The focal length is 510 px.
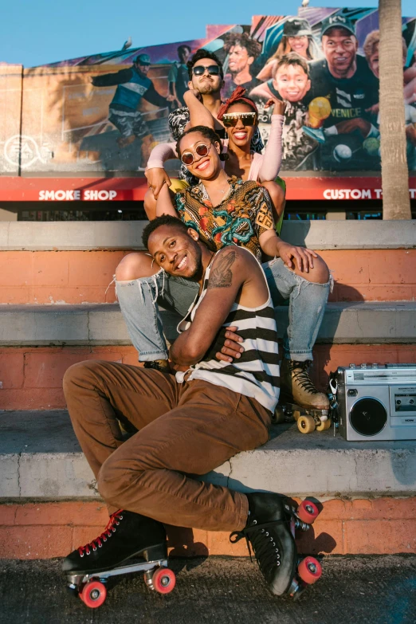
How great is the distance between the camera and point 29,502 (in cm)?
221

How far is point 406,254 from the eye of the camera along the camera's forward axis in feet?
12.2

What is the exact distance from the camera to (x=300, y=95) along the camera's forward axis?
1330 cm

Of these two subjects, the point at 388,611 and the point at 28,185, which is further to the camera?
the point at 28,185

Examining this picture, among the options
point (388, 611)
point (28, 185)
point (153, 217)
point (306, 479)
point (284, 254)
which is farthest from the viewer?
point (28, 185)

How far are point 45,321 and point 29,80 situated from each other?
41.9 feet

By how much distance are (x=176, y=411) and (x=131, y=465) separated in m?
0.30

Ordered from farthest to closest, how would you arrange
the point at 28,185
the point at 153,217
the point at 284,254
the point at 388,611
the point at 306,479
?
the point at 28,185 > the point at 153,217 > the point at 284,254 > the point at 306,479 > the point at 388,611

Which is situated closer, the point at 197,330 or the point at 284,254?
the point at 197,330

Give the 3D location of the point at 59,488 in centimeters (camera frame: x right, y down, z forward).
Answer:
(-63, 75, 217)

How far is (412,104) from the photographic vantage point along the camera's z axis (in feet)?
43.2

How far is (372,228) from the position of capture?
12.3ft

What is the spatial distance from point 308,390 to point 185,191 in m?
1.38

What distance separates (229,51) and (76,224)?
1156 centimetres

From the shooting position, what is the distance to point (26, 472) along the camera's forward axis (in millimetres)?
2174

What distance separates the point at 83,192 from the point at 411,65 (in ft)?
29.7

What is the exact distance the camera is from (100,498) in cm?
218

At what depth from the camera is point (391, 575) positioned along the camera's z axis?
1.99 metres

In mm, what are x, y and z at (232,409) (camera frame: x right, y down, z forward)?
(98, 391, 2061)

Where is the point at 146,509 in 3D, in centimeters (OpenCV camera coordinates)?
(-22, 72, 186)

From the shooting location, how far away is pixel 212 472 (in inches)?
82.9

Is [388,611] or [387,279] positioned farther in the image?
[387,279]

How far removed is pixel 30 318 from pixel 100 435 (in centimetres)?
117
